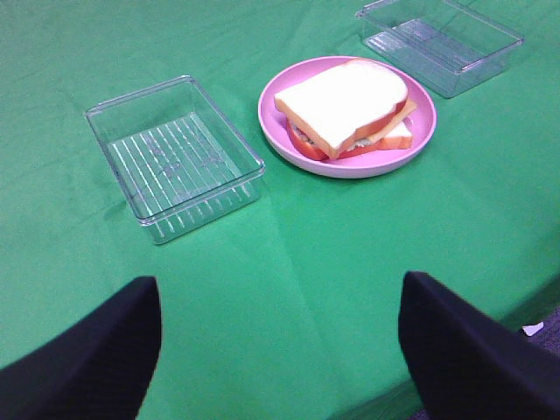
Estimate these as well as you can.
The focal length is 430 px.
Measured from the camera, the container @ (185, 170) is 49.4 centimetres away.
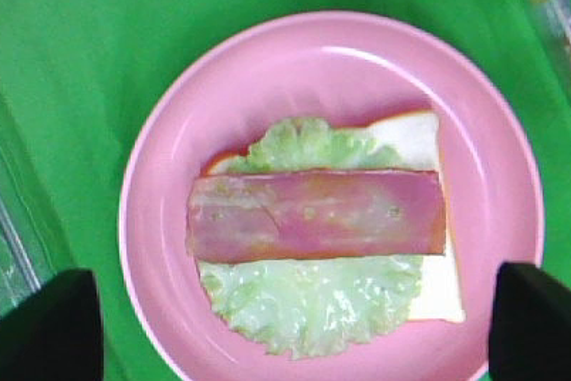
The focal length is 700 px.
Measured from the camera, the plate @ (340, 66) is 36.4 centimetres away.
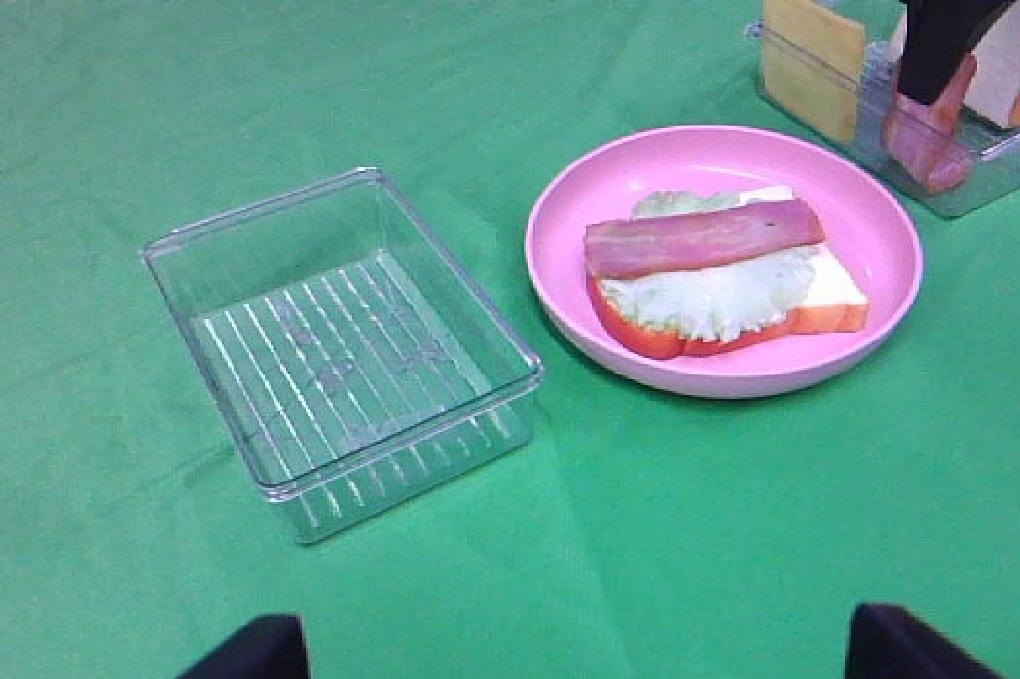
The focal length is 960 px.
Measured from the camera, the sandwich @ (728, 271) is 50.5 centimetres away.
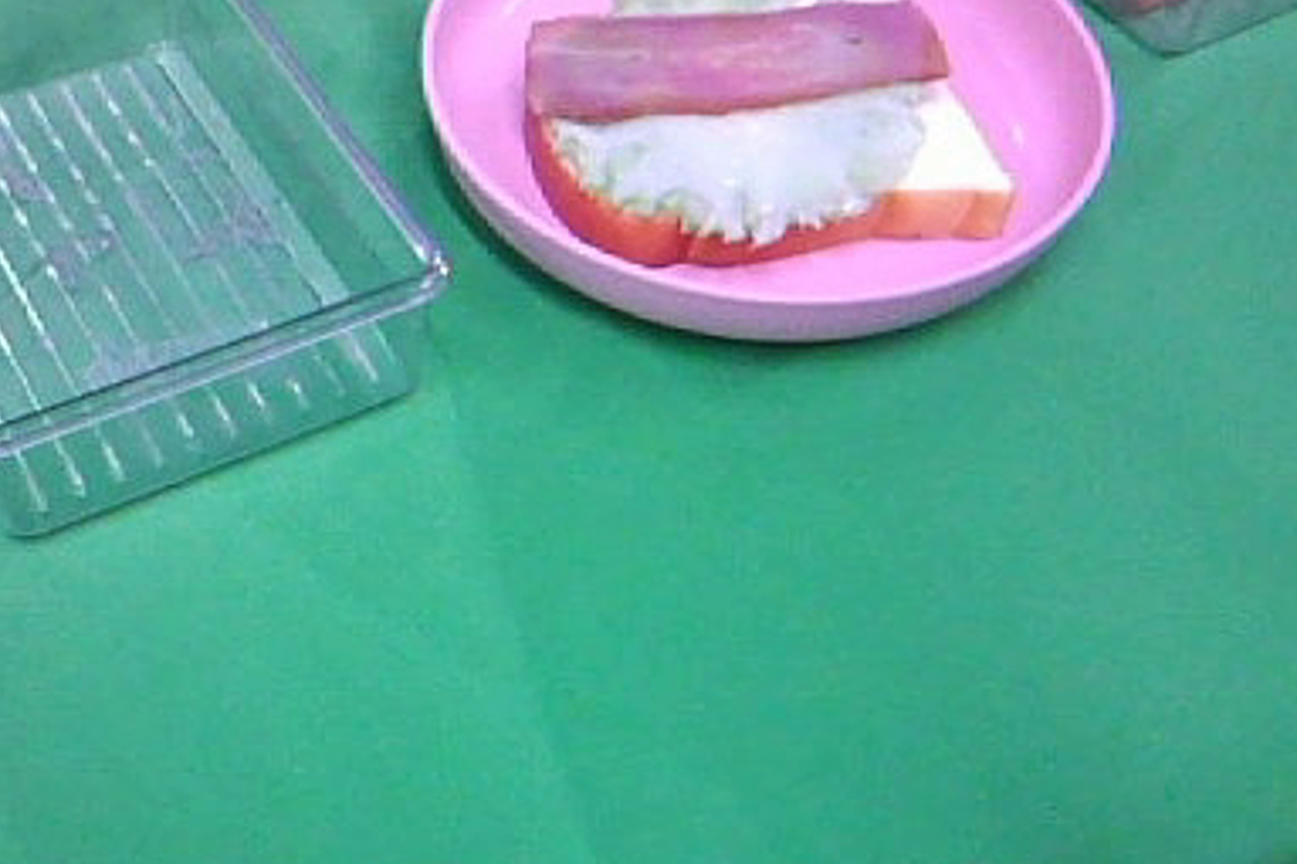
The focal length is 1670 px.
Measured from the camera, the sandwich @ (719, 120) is 50.4 centimetres away.
